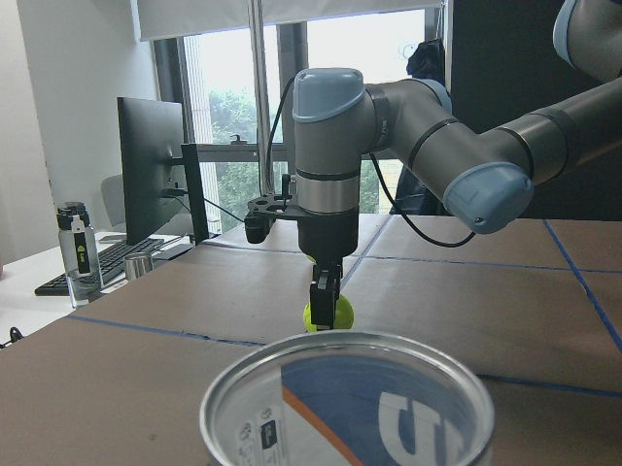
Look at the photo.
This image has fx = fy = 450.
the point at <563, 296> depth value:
72.2 centimeters
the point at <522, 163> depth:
44.4 centimeters
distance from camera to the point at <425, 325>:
64.7 centimeters
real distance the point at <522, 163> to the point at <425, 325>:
28.8 centimeters
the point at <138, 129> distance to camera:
98.7 centimeters
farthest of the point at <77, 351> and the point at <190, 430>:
the point at <77, 351>
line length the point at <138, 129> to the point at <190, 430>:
73.2 centimeters
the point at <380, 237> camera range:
110.4 centimeters
